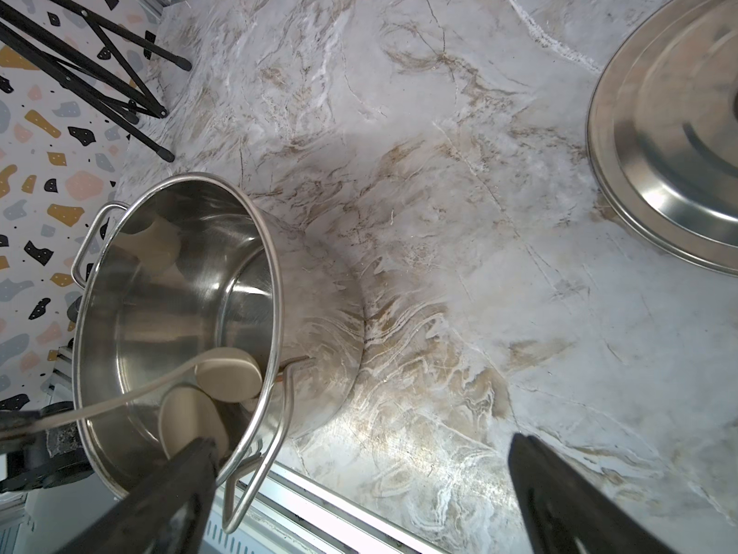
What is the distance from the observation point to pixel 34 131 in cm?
56.3

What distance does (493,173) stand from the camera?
337 millimetres

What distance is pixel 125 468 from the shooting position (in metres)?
0.28

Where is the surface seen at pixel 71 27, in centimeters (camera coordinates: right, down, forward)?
(-54.6, -42.5, 56.0)

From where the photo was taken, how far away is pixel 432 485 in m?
0.32

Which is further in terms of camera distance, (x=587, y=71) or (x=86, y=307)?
(x=86, y=307)

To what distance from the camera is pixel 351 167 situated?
412mm

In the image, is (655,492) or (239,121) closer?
(655,492)

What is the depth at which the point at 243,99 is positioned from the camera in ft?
1.71

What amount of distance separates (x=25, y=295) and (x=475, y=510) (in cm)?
83.2

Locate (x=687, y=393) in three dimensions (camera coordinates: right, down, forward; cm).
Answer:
(25.6, 8.7, 25.1)

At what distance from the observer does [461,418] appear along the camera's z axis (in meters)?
0.32

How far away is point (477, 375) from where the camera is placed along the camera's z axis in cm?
31.5

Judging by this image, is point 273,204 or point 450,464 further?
point 273,204

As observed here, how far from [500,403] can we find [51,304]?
0.84m

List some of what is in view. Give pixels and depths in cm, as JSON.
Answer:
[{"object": "steel pot", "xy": [146, 311], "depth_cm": 38.1}, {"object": "flat steel lid", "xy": [696, 167], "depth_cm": 26.0}]

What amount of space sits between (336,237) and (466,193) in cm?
16.6

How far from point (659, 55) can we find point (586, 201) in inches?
5.48
